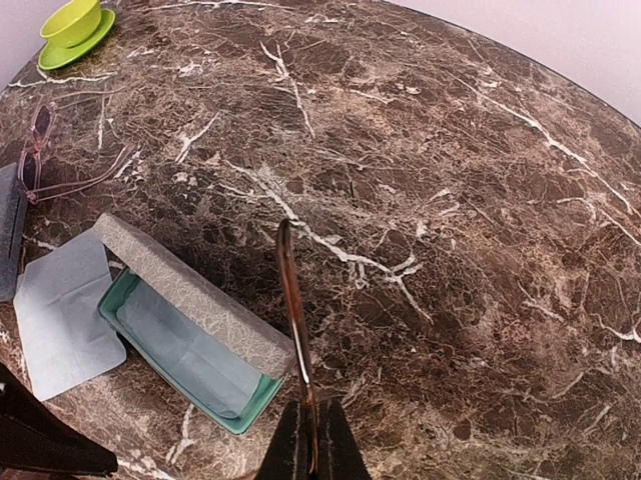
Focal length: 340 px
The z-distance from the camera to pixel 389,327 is 0.253 m.
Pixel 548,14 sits 0.309 m from the camera.
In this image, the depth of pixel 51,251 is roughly 0.285 m.
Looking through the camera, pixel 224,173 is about 0.306 m away.
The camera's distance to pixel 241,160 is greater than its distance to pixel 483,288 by 0.050 m.
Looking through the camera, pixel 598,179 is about 0.295 m away.
